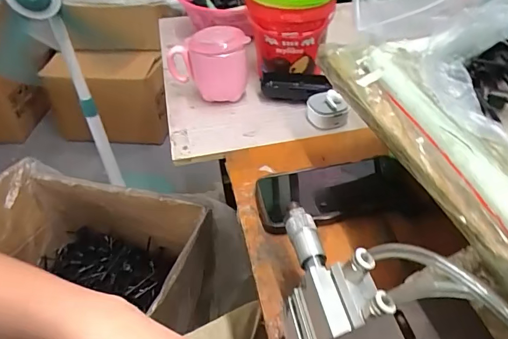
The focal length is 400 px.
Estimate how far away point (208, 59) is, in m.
0.553
